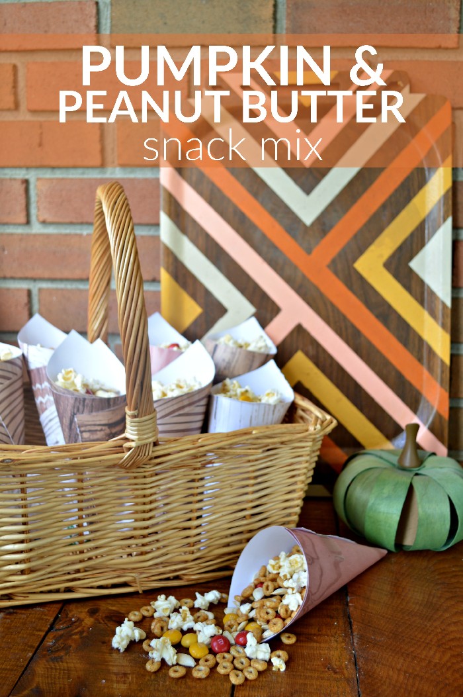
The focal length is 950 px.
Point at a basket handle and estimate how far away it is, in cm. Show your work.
Pixel: (129, 314)
Endpoints: (104, 184), (143, 460)
Span in pixels = sqrt((143 - 104)^2 + (460 - 184)^2) = 279 px
Real span ≈ 23.5 cm
Distance from the camera = focal length * real span / span in pixels = 950 * 23.5 / 279 = 80.0 cm
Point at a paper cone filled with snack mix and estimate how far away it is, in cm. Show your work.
Pixel: (294, 573)
Endpoints: (229, 598), (384, 549)
Span in pixels = sqrt((384 - 229)^2 + (598 - 549)^2) = 163 px
Real span ≈ 14.4 cm
Distance from the camera = focal length * real span / span in pixels = 950 * 14.4 / 163 = 83.9 cm
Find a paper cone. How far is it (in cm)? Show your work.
Pixel: (318, 559)
Endpoints: (237, 562), (385, 555)
Span in pixels = sqrt((385 - 237)^2 + (562 - 555)^2) = 148 px
Real span ≈ 13.4 cm
Distance from the camera = focal length * real span / span in pixels = 950 * 13.4 / 148 = 86.0 cm
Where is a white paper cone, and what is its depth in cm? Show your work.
Pixel: (37, 365)
Endpoints: (36, 314), (51, 444)
Span in pixels = sqrt((51 - 36)^2 + (444 - 314)^2) = 131 px
Real span ≈ 12.9 cm
Distance from the camera = focal length * real span / span in pixels = 950 * 12.9 / 131 = 93.5 cm
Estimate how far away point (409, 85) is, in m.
1.060
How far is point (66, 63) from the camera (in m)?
1.081
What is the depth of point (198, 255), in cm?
109.0
